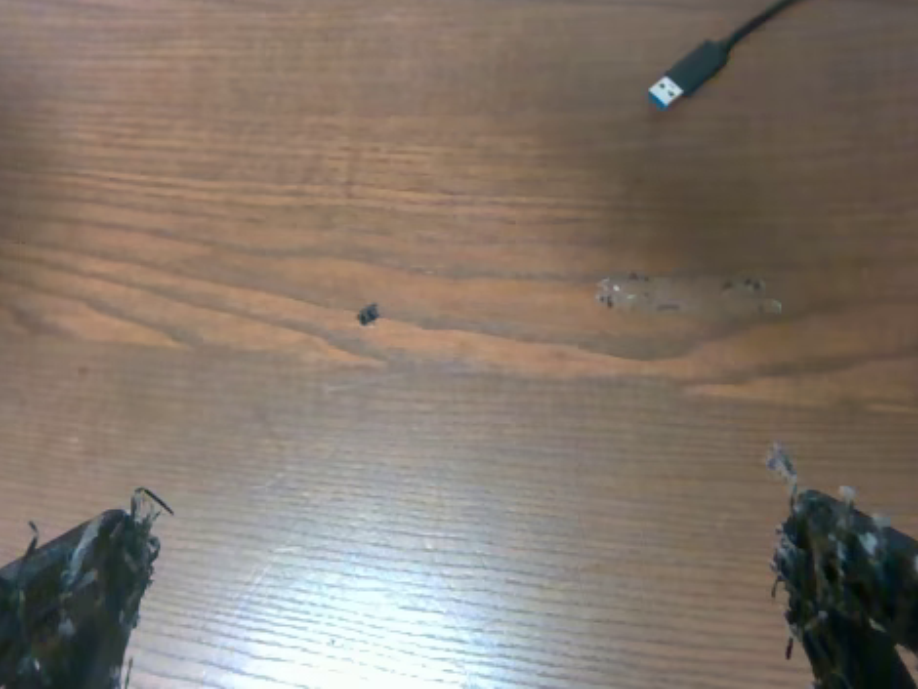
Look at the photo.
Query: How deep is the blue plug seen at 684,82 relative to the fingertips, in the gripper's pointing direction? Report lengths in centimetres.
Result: 24.9
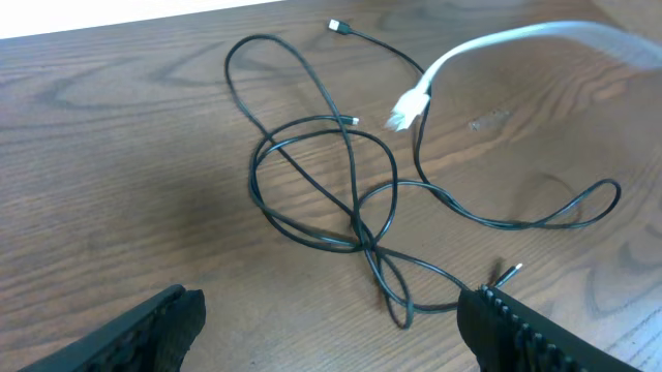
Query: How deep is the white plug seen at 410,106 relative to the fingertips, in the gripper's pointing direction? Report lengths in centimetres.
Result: 38.6
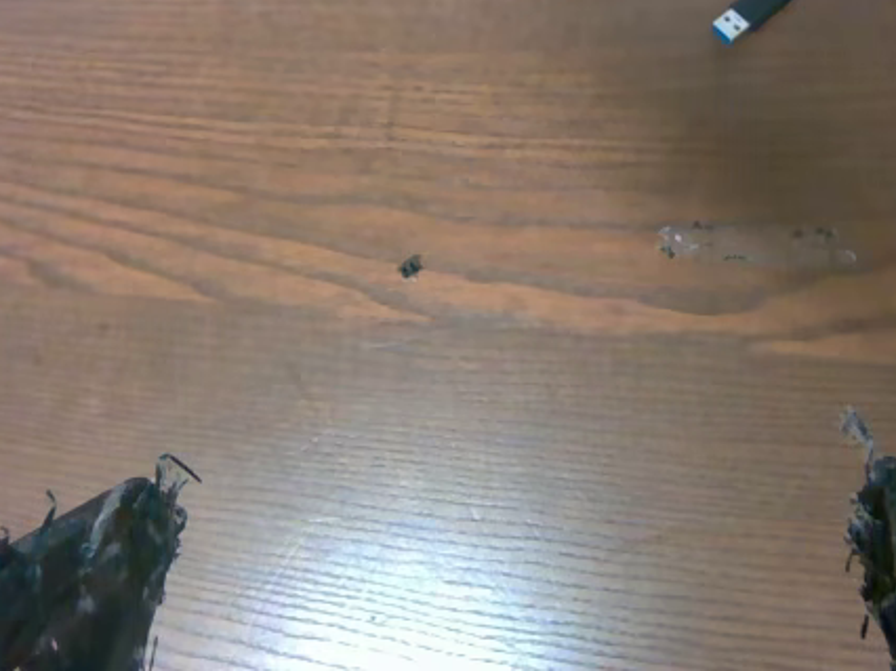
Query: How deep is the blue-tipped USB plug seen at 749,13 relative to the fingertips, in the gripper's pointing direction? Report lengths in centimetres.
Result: 24.9
